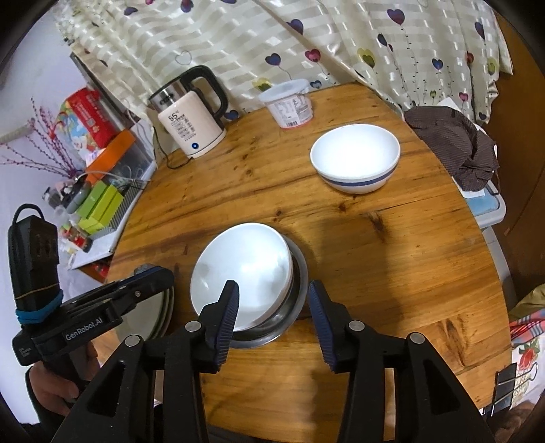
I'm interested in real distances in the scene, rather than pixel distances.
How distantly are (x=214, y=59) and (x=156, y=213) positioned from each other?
496mm

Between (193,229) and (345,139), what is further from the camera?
(193,229)

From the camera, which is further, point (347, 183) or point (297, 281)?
point (347, 183)

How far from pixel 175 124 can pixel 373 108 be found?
0.493 metres

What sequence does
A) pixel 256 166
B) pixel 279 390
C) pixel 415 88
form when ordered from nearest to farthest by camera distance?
1. pixel 279 390
2. pixel 256 166
3. pixel 415 88

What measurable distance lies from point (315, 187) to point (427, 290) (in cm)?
20.6

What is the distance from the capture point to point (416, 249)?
185mm

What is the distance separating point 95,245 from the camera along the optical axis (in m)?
0.626

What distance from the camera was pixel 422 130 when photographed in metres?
0.493

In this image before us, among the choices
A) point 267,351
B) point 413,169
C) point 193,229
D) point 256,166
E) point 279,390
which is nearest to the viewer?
point 279,390

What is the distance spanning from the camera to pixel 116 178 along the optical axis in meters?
0.640

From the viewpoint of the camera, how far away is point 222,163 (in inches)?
18.09

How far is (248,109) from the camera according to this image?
60.1 cm

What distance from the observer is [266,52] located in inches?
18.51

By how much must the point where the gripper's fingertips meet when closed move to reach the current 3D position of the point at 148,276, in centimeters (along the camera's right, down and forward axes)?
(-10.6, 0.2, 2.5)

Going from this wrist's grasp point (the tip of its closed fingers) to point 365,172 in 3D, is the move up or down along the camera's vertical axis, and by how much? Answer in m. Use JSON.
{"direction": "up", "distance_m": 0.114}

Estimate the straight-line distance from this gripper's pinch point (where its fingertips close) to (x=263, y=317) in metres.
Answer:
0.048

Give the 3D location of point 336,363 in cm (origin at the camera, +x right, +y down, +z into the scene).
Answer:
(2.4, 4.8, 6.3)

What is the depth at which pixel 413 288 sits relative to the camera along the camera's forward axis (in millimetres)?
167

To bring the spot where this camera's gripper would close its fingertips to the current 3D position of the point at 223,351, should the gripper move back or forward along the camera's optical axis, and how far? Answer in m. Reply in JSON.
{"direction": "back", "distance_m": 0.054}

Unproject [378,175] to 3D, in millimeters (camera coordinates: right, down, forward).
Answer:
(109, -57, 190)

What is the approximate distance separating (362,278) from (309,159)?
22.3 centimetres

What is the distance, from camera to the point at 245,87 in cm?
54.4

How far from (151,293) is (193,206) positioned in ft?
0.927

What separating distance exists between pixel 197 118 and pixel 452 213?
584 millimetres

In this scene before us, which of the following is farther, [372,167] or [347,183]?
[372,167]

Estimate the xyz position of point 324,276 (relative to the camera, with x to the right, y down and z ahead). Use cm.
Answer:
(5.7, 4.8, 21.7)
